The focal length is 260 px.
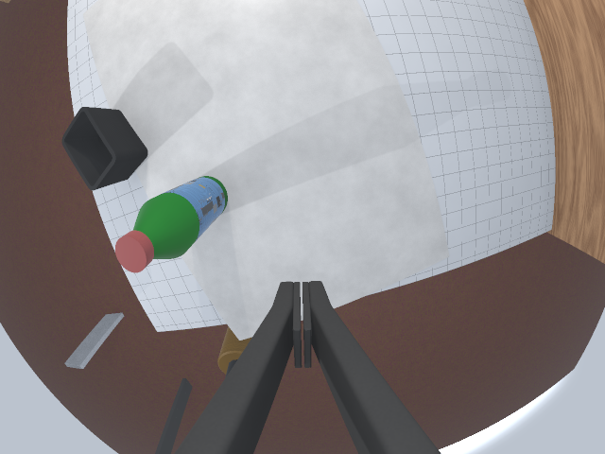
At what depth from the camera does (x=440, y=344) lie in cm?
168.8

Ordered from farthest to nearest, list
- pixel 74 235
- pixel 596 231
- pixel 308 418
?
pixel 308 418 → pixel 74 235 → pixel 596 231

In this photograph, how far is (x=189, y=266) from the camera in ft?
1.252

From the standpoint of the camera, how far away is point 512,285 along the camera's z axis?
155.2 cm

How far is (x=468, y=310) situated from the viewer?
1593 millimetres

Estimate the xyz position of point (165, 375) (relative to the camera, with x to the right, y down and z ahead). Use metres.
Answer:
(-1.149, 1.244, 1.726)

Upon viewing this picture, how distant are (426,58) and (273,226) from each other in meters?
0.337

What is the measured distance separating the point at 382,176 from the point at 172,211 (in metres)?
0.271

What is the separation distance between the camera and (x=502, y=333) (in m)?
1.728

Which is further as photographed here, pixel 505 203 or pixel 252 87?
pixel 505 203

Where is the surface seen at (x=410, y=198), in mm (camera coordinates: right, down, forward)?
(159, -42, 357)

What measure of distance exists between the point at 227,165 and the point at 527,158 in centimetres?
51.4

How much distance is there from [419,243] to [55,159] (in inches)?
80.59

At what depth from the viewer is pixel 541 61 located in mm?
274

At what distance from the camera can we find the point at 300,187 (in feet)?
1.142

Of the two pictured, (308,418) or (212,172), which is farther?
(308,418)

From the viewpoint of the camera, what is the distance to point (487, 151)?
33.5cm
